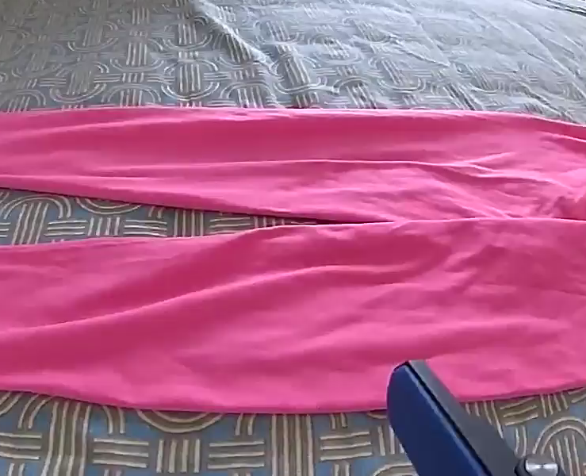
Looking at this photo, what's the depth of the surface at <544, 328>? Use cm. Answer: 29.7cm
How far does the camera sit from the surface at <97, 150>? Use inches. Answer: 15.2in
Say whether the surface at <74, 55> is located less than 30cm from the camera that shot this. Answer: nope
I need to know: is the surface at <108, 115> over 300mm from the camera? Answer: yep
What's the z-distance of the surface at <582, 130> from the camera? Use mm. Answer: 501mm
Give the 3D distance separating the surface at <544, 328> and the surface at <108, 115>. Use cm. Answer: 39.6cm
